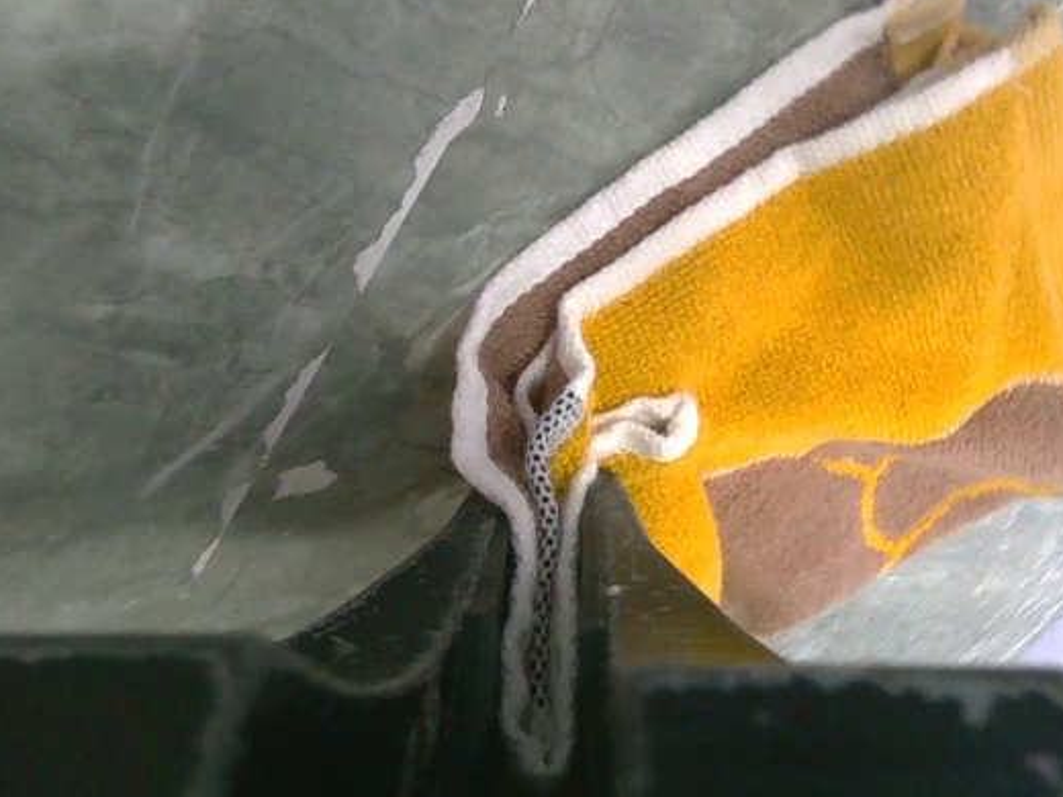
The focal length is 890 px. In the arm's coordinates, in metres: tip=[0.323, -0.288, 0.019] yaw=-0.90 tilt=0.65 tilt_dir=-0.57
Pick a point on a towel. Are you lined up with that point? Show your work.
Towel: pixel (806, 332)
Where the gripper would land, going straight down: (519, 437)
Error right in the image ≈ 0.048 m
Error up in the image ≈ 0.015 m
Image right, in the arm's axes = (cos(yaw), sin(yaw)) = (cos(-0.90), sin(-0.90)) = (0.622, -0.783)
Image up, in the arm's axes = (-sin(yaw), cos(yaw)) = (0.783, 0.622)
Move = error right · image right + error up · image up = 0.048 · (0.622, -0.783) + 0.015 · (0.783, 0.622) = (0.042, -0.028) m
New position = tip + move = (0.323, -0.288) + (0.042, -0.028) = (0.365, -0.316) m
Distance to move = √(0.042² + (-0.028)²) = 0.050 m
Lined up (within 0.02 m)? 0.050 ≥ 0.02, so no
